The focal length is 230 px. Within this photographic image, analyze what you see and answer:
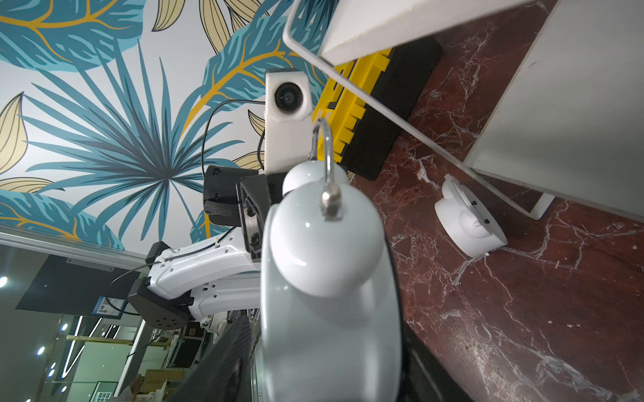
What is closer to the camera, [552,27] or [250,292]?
[552,27]

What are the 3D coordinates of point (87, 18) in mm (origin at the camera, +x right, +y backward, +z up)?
(-452, -445, 331)

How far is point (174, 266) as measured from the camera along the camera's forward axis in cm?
34.0

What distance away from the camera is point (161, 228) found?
63.5 centimetres

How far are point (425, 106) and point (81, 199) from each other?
850 millimetres

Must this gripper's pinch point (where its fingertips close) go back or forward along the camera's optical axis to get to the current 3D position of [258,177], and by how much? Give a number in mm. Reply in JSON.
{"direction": "forward", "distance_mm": 83}

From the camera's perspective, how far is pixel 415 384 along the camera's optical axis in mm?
69

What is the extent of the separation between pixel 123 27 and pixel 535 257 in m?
0.800

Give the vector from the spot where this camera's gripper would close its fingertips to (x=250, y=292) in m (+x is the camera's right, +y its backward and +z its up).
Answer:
(-0.120, -0.314, -0.108)

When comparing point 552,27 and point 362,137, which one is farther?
point 362,137

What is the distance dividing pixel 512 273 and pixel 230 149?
62.5cm

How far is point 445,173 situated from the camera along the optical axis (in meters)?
0.423

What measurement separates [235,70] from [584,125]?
1.998ft

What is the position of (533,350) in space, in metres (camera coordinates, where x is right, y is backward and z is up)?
(0.246, -0.256, -0.161)

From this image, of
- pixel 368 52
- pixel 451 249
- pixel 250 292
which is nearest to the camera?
pixel 368 52

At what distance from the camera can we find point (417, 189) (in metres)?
0.466

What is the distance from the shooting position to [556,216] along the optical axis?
0.275 metres

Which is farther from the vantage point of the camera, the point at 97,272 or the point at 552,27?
the point at 97,272

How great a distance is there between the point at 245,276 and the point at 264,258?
14.87 inches

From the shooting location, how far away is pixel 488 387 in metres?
0.279

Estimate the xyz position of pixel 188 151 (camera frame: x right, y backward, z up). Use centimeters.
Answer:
(-33.1, -58.7, 11.3)

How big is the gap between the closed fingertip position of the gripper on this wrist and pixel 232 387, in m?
0.036

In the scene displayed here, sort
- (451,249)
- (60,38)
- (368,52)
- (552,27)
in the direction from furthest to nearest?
(60,38) > (451,249) > (552,27) > (368,52)

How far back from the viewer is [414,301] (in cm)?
39.6

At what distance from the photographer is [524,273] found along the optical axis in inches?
11.16

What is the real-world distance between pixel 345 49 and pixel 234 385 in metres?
0.145

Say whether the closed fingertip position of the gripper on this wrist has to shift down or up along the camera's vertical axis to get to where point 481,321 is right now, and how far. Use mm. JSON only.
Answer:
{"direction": "down", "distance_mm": 105}
